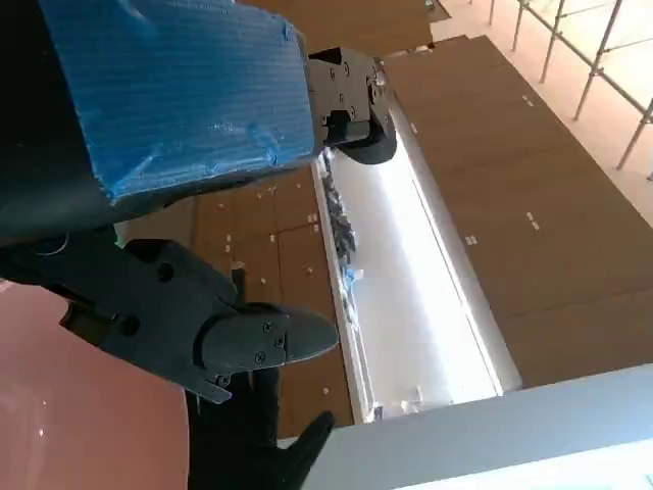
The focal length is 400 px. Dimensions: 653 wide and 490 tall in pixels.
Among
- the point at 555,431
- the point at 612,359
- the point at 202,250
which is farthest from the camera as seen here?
the point at 202,250

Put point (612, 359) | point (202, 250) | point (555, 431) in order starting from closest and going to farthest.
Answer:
point (555, 431), point (612, 359), point (202, 250)

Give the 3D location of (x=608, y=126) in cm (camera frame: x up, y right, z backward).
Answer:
(75.3, 175.7, -245.4)

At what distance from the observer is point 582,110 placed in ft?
8.395

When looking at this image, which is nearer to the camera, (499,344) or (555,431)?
(555,431)

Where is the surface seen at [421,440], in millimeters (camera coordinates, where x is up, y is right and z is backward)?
(-458, 230, -945)

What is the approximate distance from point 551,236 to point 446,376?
0.816 meters

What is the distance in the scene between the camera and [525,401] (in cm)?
95.7

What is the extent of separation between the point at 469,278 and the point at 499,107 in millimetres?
1163

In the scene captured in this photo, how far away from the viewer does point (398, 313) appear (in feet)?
6.659

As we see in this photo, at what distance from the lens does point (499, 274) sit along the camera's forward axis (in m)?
1.819

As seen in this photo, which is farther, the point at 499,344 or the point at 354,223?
the point at 354,223

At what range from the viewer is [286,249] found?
6.819 feet

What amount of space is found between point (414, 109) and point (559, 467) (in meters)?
2.156

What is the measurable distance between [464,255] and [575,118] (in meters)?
1.406

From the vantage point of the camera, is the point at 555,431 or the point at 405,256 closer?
the point at 555,431

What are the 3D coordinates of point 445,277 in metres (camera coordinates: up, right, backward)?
(-0.154, 0.625, -2.082)

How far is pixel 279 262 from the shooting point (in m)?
2.040

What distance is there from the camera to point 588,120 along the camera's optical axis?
2513 millimetres

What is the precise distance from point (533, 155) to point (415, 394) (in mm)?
1403

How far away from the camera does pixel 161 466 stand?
279mm

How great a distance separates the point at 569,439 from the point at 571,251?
1166mm

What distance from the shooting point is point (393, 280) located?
2141 mm
